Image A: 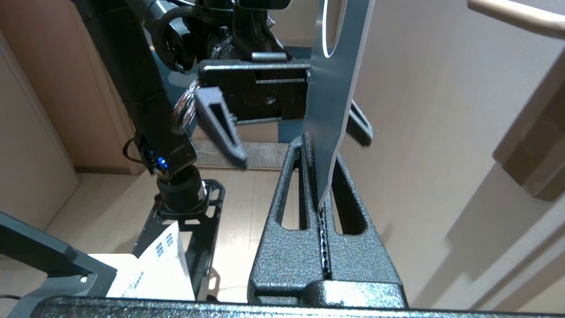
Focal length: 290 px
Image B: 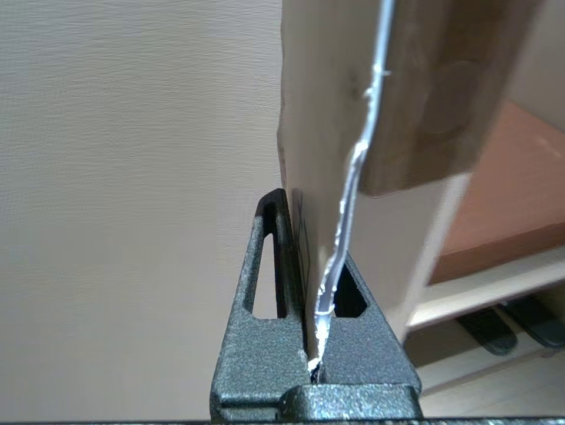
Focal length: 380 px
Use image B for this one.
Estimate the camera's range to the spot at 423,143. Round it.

0.2 m

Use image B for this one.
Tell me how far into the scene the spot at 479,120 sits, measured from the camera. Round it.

0.2 m

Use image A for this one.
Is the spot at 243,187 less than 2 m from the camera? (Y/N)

Y

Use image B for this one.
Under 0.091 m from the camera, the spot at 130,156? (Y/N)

N

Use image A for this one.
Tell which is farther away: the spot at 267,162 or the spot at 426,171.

The spot at 267,162

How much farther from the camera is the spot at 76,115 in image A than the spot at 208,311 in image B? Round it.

1.0 m

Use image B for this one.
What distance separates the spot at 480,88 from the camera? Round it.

0.2 m

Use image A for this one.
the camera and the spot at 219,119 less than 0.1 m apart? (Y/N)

N

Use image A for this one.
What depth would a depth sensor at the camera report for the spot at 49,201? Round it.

1.2 m

